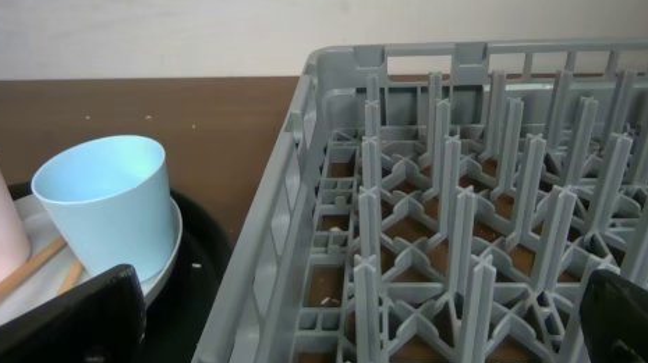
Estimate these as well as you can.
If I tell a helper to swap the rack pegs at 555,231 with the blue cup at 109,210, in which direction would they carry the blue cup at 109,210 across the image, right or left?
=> Right
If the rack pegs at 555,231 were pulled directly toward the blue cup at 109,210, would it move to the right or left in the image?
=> Left
